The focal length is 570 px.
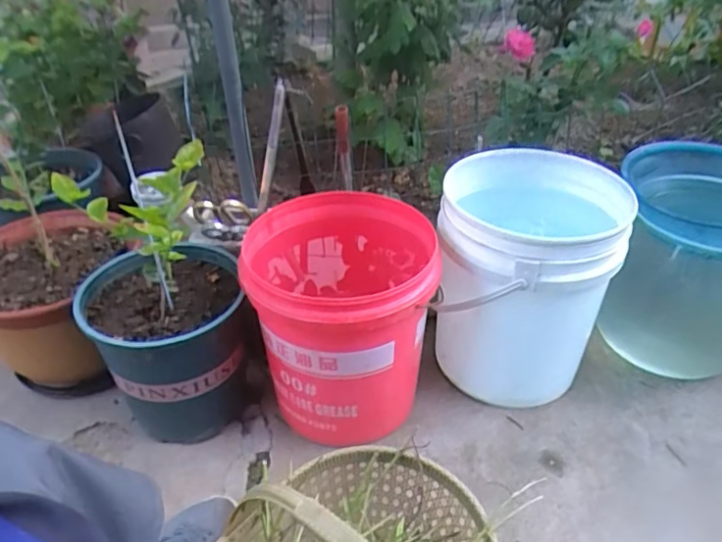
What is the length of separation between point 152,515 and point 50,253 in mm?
695

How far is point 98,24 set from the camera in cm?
151.3

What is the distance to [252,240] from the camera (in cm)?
89.6

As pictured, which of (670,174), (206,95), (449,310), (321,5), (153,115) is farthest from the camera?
(321,5)

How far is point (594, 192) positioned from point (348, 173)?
437 millimetres

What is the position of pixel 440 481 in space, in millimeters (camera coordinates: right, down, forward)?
(106, 280, 752)

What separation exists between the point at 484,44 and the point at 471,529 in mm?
1903

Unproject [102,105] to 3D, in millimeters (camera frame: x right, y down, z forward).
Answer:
(-642, -412, 1418)

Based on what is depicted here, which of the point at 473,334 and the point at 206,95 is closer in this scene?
the point at 473,334

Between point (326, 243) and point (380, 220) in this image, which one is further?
point (326, 243)

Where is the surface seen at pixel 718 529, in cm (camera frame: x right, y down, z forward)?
(52.3, 37.9, 82.8)

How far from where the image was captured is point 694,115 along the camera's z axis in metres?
1.46

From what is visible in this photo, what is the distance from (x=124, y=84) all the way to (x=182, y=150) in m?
1.05

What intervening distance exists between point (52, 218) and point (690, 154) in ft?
4.04

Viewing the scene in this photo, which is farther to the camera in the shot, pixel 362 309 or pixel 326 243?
pixel 326 243

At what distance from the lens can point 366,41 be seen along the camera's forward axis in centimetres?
147.0

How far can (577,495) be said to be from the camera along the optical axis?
877 millimetres

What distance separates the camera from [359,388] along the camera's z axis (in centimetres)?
86.9

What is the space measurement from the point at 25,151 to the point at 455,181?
91.4cm

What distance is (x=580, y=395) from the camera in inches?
40.72

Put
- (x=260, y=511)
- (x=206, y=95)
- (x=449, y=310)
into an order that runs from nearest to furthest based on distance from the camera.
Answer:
(x=260, y=511) → (x=449, y=310) → (x=206, y=95)

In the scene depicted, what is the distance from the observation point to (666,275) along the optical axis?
95.5 cm

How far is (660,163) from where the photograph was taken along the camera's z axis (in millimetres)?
1066
